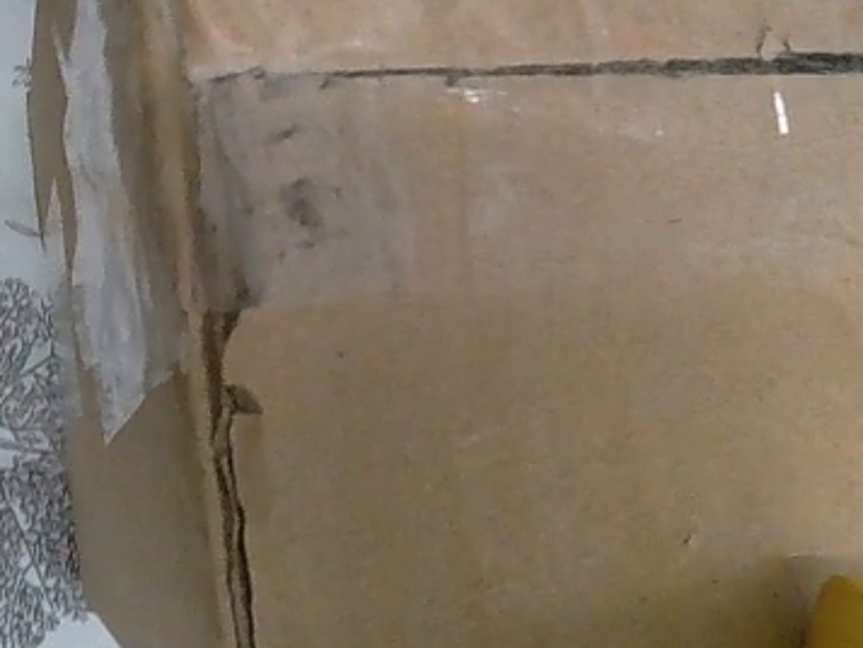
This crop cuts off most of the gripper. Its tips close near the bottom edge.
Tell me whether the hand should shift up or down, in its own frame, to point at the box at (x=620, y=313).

up

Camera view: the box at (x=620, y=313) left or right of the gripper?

right

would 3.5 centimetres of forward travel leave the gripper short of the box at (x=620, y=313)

no

